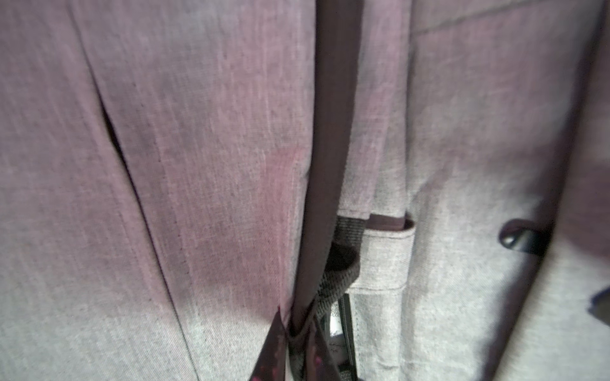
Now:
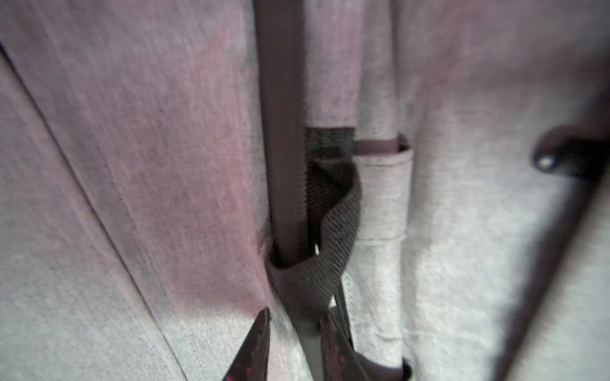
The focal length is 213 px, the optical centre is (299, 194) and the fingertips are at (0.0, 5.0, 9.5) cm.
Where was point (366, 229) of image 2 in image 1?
[378, 283]
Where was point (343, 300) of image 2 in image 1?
[351, 332]
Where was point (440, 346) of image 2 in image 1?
[432, 373]
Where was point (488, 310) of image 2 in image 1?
[470, 343]
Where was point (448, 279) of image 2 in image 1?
[439, 318]
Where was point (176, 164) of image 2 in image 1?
[236, 234]
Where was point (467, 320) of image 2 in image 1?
[453, 351]
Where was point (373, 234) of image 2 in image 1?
[382, 286]
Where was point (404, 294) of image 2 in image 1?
[403, 329]
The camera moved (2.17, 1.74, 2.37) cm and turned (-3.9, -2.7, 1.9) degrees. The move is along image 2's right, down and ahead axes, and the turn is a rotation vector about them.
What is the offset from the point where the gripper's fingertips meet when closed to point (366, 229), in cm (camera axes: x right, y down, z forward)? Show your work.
In image 1: (378, 283)
Lens distortion: small, but non-square pixels can throw off triangulation
Depth by eye ~ 8.4 cm
Right of the camera = (x - centre x) * depth / focal length = (366 - 299) * 8.4 / 213 = 2.6 cm
Down from the camera = (y - centre y) * depth / focal length = (229 - 194) * 8.4 / 213 = 1.4 cm
Offset = (right, down, depth) - fingertips = (2.6, 1.4, 8.4) - (0.0, 5.0, 9.5) = (2.6, -3.6, -1.1) cm
Would the fingertips close on that exact spot? no
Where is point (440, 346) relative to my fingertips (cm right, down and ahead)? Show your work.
In image 1: (432, 373)
Lens distortion: small
Without the rotation = (432, 373) rotated by (3.9, 2.7, -1.9) degrees = (444, 350)
Parallax in x = 444 - 440 = 4 px, too small to triangulate
Depth by eye ~ 10.3 cm
Right of the camera ~ 6.9 cm
Down from the camera ~ 6.9 cm
Offset = (right, down, depth) - fingertips = (6.9, 6.9, 10.3) - (0.0, 5.0, 9.5) = (6.9, 1.9, 0.8) cm
Would the fingertips close on that exact spot? no
